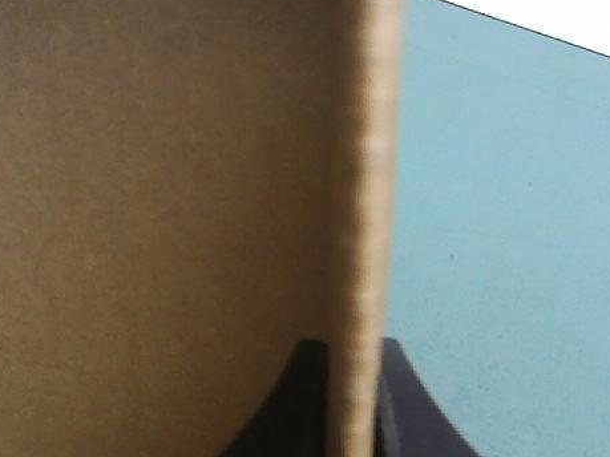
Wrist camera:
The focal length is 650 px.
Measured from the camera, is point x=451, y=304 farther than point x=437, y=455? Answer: yes
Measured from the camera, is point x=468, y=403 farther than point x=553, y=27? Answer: no
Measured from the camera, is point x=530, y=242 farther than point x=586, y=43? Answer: no
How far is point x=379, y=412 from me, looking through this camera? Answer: roughly 9.2 cm
